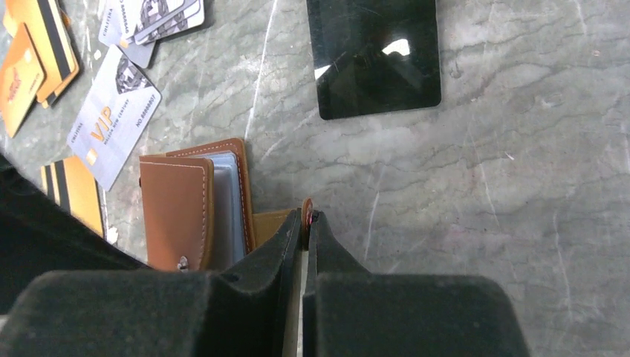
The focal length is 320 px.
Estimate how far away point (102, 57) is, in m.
0.220
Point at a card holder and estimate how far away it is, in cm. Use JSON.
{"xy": [191, 215], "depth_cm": 15.1}
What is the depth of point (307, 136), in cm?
15.5
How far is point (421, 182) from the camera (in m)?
0.133
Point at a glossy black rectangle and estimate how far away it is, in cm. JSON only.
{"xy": [373, 35], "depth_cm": 13.3}
